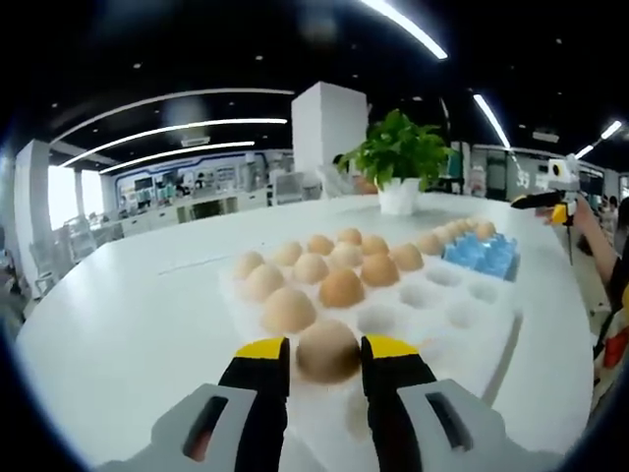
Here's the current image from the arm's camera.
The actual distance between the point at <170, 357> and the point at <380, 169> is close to 0.649 metres.
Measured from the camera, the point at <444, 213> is 0.690 metres away.
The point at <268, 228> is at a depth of 0.585 metres.
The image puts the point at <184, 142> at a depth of 4.671 metres.
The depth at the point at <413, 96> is 3.280 metres.
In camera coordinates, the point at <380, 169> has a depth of 0.595 metres.
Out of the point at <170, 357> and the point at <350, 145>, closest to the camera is the point at <170, 357>.
